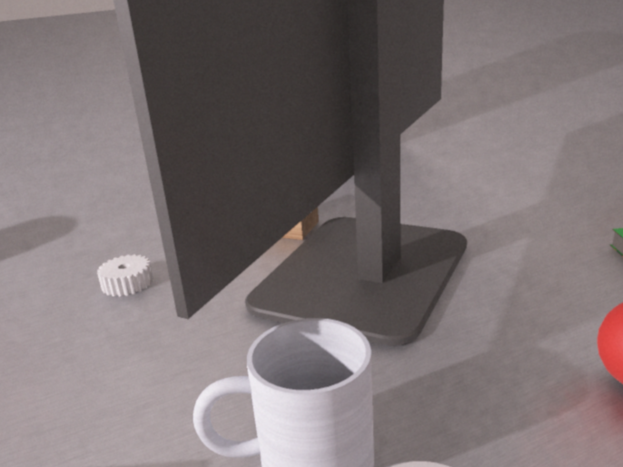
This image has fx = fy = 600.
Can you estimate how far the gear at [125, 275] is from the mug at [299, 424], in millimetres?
330 mm
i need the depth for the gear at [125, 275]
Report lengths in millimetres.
597 mm
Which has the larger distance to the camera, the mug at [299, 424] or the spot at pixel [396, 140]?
the spot at pixel [396, 140]
